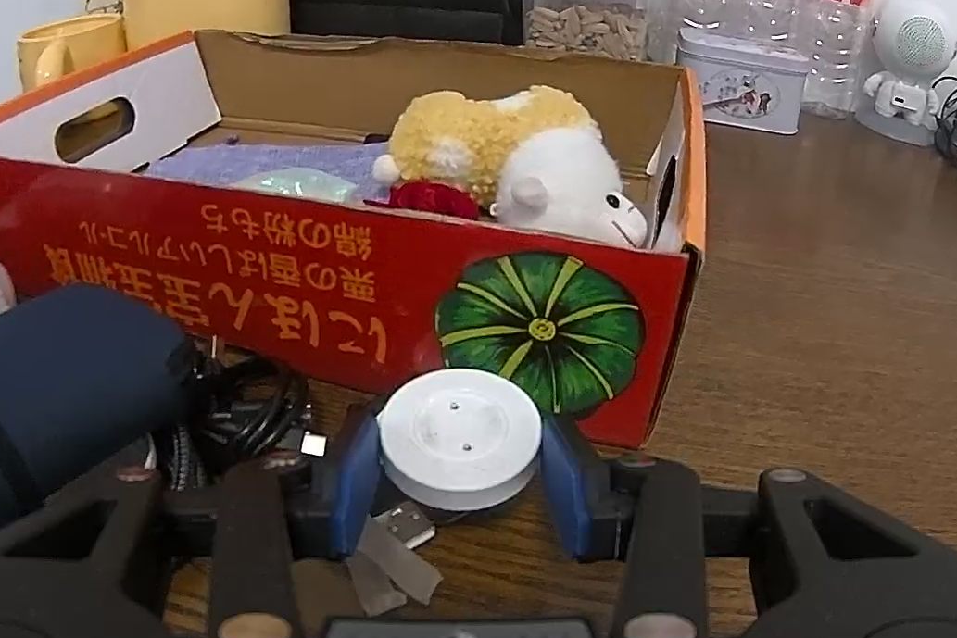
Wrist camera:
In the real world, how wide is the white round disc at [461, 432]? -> 2.8 cm
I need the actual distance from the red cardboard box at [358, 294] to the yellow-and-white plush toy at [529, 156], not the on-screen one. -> 12.1 cm
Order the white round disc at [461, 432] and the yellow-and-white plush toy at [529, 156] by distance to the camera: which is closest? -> the white round disc
